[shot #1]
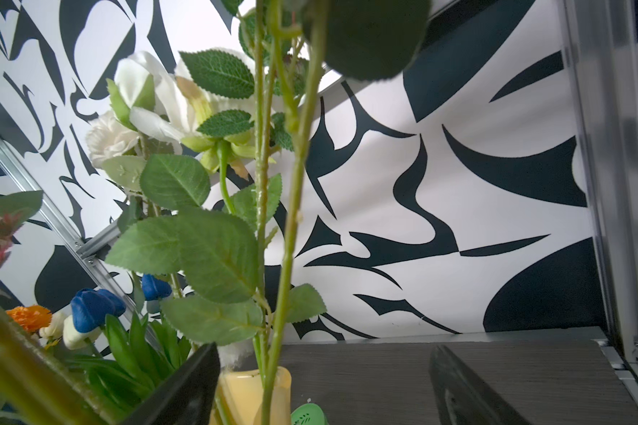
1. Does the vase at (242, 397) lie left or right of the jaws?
left
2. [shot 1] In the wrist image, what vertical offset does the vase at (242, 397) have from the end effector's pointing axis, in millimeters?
down by 103
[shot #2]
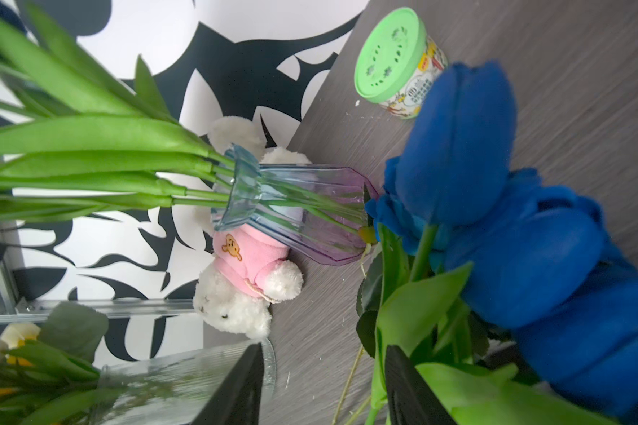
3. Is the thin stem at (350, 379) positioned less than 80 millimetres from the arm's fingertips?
Nope.
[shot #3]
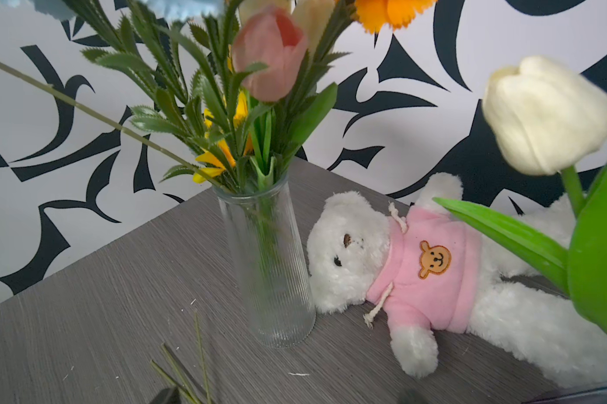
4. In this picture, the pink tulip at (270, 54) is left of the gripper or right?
left
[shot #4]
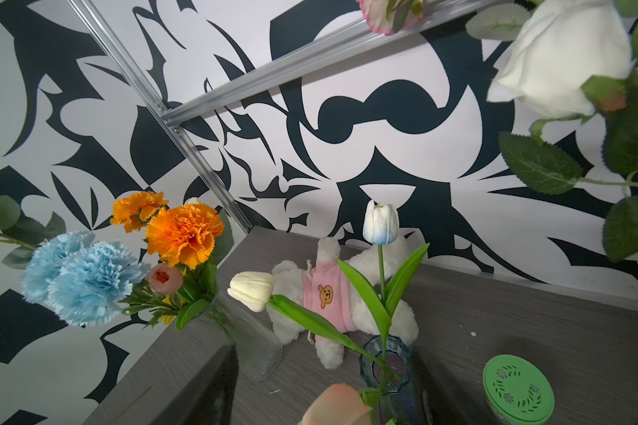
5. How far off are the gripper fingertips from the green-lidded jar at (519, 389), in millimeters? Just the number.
321
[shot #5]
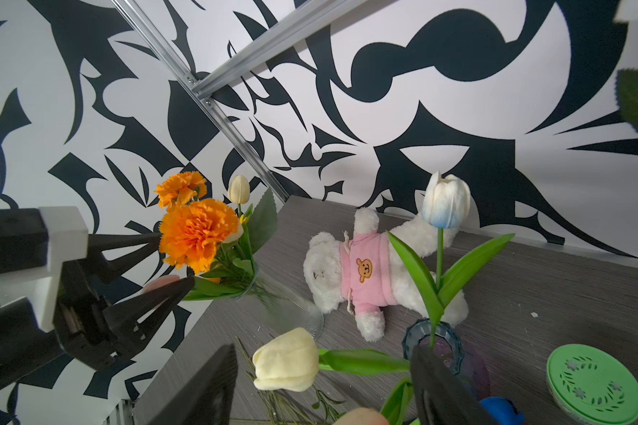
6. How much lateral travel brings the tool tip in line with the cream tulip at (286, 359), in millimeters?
left by 31
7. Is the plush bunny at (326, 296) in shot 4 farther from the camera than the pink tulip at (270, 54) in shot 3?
Yep.
